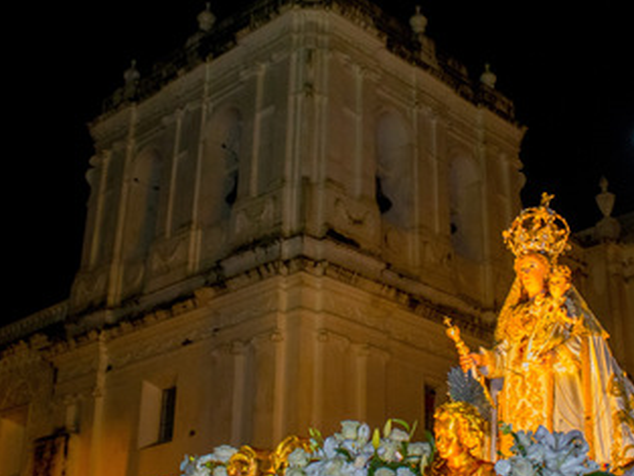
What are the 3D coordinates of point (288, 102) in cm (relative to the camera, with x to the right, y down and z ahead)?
(-55, -267, 1899)

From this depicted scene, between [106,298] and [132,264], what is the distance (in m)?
0.91

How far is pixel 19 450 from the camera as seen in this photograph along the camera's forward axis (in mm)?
24287

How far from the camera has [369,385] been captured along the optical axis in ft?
56.1

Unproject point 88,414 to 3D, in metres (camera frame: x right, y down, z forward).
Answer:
(-4.59, 3.56, 20.10)

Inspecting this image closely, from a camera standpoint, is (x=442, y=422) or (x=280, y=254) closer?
(x=442, y=422)

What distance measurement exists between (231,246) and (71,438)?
5.20m

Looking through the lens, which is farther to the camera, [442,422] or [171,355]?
[171,355]

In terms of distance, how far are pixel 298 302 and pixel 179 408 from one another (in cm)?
354

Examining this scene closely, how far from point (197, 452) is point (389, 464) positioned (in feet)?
39.1

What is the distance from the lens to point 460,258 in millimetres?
20400

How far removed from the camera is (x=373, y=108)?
20.3m

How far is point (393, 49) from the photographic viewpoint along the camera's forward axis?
2096 cm

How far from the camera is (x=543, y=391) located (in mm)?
8354

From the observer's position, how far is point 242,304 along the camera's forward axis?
1771 centimetres

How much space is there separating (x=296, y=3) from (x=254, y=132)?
112 inches

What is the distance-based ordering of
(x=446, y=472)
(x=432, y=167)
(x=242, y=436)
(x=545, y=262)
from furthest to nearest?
(x=432, y=167)
(x=242, y=436)
(x=545, y=262)
(x=446, y=472)

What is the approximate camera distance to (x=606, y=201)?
2671 cm

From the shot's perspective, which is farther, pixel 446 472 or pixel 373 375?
pixel 373 375

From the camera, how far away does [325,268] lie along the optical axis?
16954 mm

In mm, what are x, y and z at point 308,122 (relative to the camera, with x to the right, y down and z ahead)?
(-147, -2235, 18637)

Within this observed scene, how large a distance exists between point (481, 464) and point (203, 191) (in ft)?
49.3

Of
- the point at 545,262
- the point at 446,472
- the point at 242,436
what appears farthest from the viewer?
the point at 242,436
